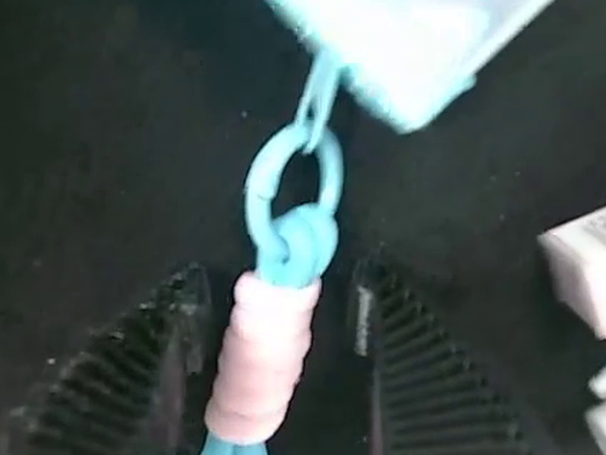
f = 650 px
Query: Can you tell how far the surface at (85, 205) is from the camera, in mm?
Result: 116 mm
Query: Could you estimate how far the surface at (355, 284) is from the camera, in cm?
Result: 12.0 cm
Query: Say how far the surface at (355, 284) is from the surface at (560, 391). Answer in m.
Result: 0.052 m
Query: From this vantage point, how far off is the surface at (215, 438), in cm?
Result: 12.9 cm
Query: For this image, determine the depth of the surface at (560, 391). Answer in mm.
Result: 139 mm
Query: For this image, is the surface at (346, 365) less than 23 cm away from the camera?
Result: Yep
